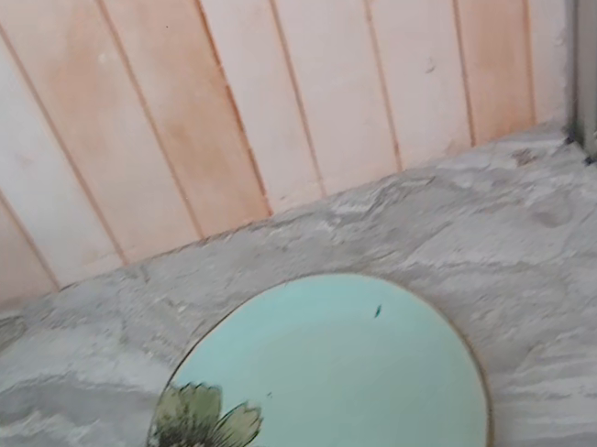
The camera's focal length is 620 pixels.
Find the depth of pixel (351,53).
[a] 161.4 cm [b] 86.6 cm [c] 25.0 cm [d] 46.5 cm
[d]
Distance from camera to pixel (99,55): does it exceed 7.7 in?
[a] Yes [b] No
[a]
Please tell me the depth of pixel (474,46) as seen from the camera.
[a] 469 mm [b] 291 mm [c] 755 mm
[a]
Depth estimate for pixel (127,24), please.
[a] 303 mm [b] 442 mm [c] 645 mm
[b]
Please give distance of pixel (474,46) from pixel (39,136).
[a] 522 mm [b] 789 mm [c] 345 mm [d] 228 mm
[c]
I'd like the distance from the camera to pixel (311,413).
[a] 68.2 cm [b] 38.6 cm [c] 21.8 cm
[b]
